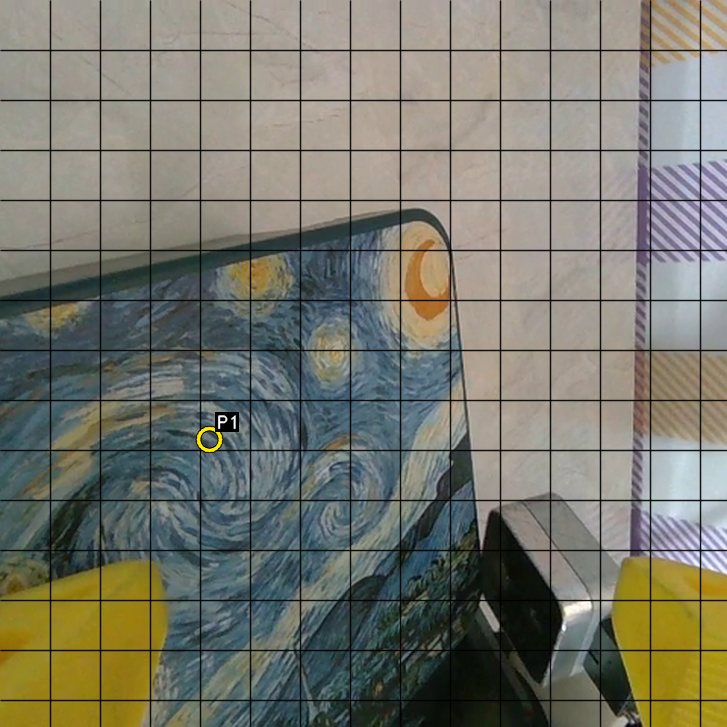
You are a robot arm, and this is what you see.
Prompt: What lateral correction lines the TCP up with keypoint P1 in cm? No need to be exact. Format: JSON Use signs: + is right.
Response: {"right_cm": -3}

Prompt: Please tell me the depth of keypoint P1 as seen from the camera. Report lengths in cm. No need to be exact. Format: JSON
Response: {"answer_cm": 10}

